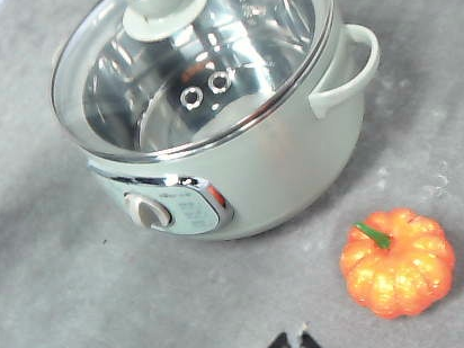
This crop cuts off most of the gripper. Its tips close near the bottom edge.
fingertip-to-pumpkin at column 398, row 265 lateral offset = right by 3.0 inches
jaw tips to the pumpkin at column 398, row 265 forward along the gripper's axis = 8.6 inches
